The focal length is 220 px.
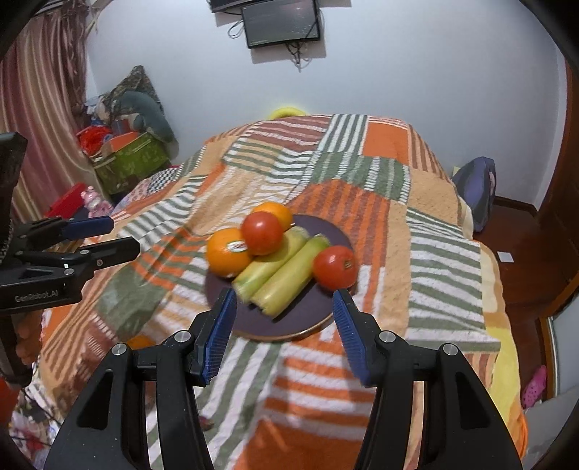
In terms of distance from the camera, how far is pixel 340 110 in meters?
1.08

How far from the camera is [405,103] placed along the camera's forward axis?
3.067ft

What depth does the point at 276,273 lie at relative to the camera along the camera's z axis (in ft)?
0.80

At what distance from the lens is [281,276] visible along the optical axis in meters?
0.23

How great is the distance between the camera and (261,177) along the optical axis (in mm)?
465

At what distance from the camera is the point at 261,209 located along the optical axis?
287mm

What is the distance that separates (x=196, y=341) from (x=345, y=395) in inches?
6.33

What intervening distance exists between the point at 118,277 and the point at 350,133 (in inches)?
23.36

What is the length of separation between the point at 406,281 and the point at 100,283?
0.49 meters

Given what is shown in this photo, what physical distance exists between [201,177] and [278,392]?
0.49m

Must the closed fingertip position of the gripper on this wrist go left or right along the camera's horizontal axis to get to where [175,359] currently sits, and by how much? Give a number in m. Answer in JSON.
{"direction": "left", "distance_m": 0.038}

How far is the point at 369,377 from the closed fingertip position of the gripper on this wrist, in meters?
0.07

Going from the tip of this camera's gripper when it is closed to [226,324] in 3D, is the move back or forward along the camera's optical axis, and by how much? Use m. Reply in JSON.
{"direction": "back", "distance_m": 0.034}

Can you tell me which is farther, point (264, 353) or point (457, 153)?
point (457, 153)

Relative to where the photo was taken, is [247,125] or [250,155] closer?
[250,155]

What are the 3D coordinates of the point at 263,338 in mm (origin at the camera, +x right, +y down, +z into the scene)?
(-19, 98, 206)

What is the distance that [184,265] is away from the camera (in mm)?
311

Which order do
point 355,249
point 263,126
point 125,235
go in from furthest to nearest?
point 263,126, point 125,235, point 355,249

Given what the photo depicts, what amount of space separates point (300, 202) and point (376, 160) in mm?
201

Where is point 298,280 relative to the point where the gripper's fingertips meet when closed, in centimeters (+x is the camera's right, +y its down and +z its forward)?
(1.5, 0.6, 10.3)

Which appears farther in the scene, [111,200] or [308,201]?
[111,200]

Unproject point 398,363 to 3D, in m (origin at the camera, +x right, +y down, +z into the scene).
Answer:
(0.038, 0.041, 0.058)

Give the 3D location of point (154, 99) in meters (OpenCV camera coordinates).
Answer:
(-0.904, -0.980, 1.153)

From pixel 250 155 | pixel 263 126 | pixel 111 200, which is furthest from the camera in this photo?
pixel 111 200

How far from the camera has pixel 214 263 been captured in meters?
0.26

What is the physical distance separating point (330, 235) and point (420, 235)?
134mm

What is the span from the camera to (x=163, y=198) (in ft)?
1.61
